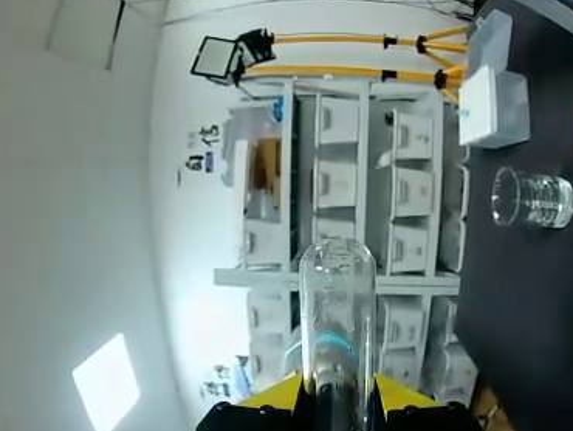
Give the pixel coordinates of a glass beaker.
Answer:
[531,199]

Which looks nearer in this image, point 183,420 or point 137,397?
point 137,397

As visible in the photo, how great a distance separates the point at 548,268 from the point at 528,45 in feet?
1.025

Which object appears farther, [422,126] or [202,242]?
[202,242]

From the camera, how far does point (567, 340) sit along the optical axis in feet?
0.767

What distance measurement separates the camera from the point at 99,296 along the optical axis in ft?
6.444

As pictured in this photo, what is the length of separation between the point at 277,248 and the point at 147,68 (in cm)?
187.3

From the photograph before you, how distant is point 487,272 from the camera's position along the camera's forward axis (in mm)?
484

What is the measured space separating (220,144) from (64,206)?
4.009 feet

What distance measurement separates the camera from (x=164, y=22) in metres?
2.403

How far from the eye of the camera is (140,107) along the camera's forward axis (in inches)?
92.73

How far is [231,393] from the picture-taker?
104.60 inches

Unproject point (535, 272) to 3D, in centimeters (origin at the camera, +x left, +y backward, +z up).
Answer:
(-31.5, -32.6, -6.4)

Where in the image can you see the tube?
[335, 363]

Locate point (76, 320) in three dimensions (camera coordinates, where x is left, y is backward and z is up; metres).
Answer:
(1.385, -1.715, -0.599)

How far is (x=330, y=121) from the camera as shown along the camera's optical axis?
1.734 m

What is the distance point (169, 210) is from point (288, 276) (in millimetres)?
1257

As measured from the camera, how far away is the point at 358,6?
2.060 meters

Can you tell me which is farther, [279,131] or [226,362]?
[226,362]
